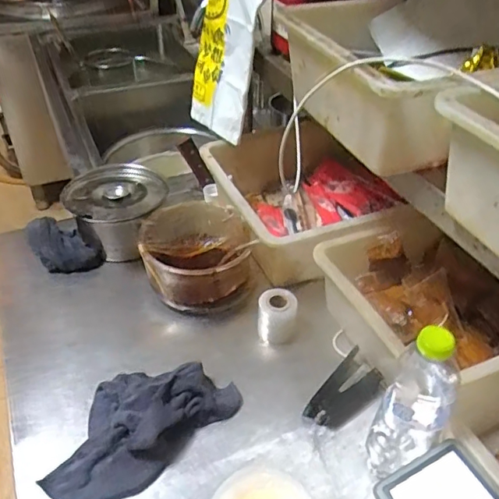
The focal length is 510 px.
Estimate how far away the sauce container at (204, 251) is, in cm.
81.4
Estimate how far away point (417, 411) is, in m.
0.512
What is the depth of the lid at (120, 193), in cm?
87.3
